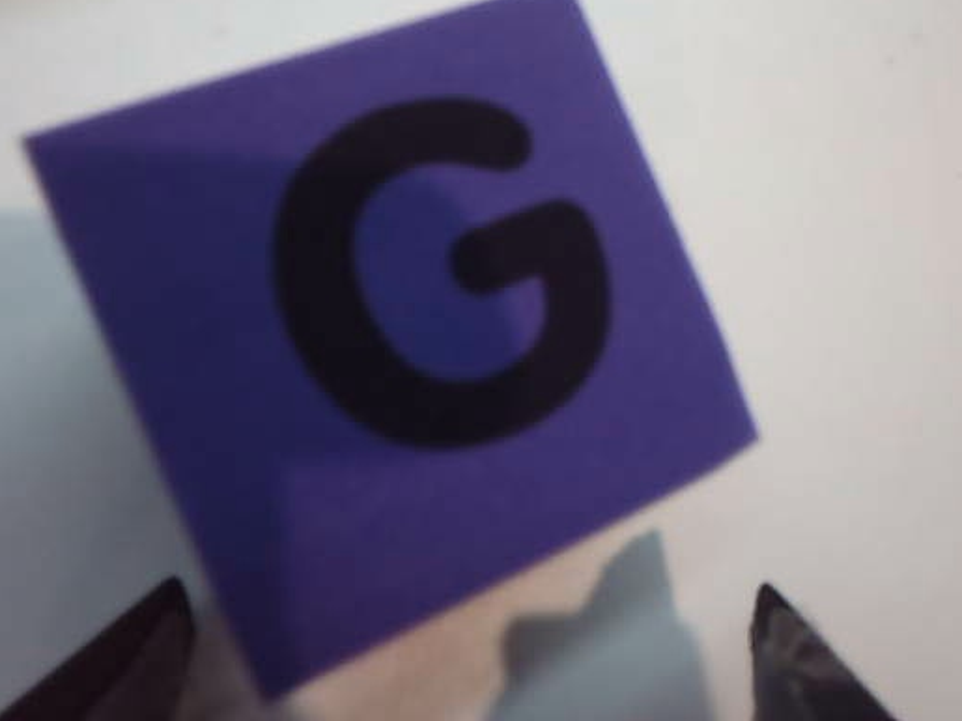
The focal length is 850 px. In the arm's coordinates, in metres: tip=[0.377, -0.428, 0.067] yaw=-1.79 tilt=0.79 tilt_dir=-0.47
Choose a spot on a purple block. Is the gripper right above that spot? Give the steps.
Purple block: pixel (387, 273)
Where the gripper would land: (438, 588)
Error right in the image ≈ -0.012 m
Error up in the image ≈ 0.031 m
Image right, in the arm's axes = (cos(yaw), sin(yaw)) = (cos(-1.79), sin(-1.79)) = (-0.217, -0.976)
Image up, in the arm's axes = (-sin(yaw), cos(yaw)) = (0.976, -0.217)
Move = error right · image right + error up · image up = -0.012 · (-0.217, -0.976) + 0.031 · (0.976, -0.217) = (0.033, 0.005) m
Goal = tip + move = (0.377, -0.428) + (0.033, 0.005) = (0.410, -0.423) m
Distance to move = √(0.033² + 0.005²) = 0.033 m
Lined up (within 0.02 m)? 0.033 ≥ 0.02, so no
